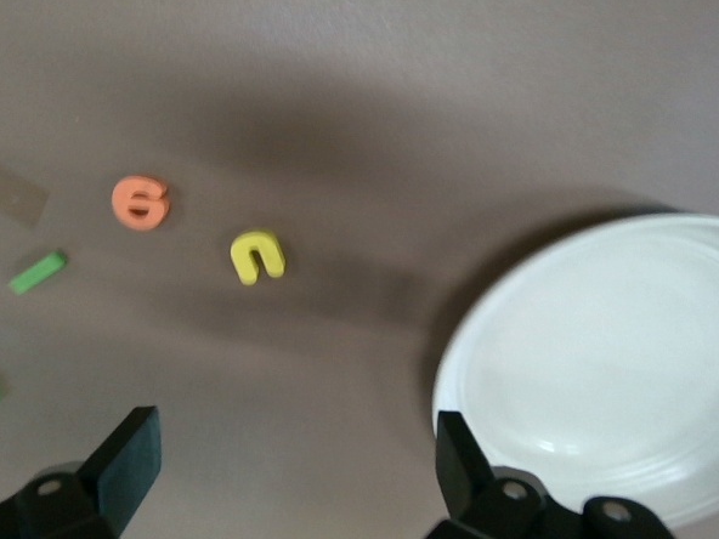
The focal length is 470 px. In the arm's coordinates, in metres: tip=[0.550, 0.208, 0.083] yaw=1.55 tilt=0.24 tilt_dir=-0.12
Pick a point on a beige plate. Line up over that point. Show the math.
Beige plate: at (603, 357)
Going straight down, the gripper lands at: (314, 302)
Gap right in the image ≈ 0.157 m
Gap up in the image ≈ -0.032 m
Image right, in the arm's axes = (cos(yaw), sin(yaw)) = (cos(1.55), sin(1.55)) = (0.021, 1.000)
Image up, in the arm's axes = (-sin(yaw), cos(yaw)) = (-1.000, 0.021)
Move = gap right × image right + gap up × image up = 0.157 × (0.021, 1.000) + (-0.032) × (-1.000, 0.021) = (0.035, 0.156) m
New position = tip + move = (0.550, 0.208) + (0.035, 0.156) = (0.585, 0.364) m
Distance to move = √(0.035² + 0.156²) = 0.160 m
Lined up already (within 0.02 m)? 0.160 ≥ 0.02, so no
